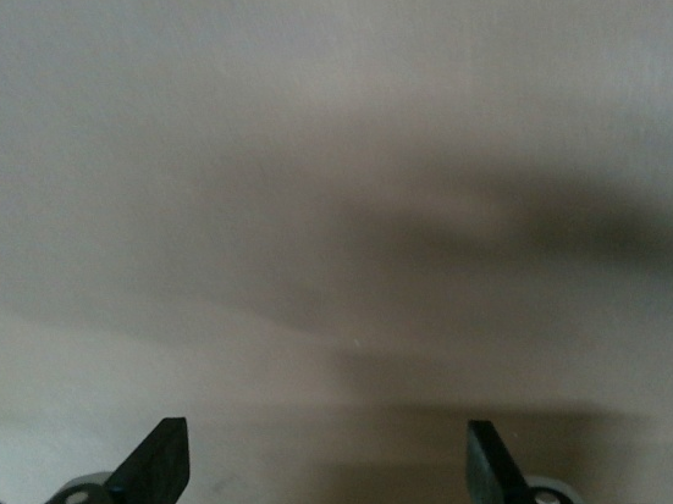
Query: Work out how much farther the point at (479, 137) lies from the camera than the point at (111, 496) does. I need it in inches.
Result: 2.1
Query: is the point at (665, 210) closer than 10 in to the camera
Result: Yes
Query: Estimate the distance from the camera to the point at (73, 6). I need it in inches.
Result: 6.1
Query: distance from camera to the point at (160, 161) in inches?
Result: 6.9
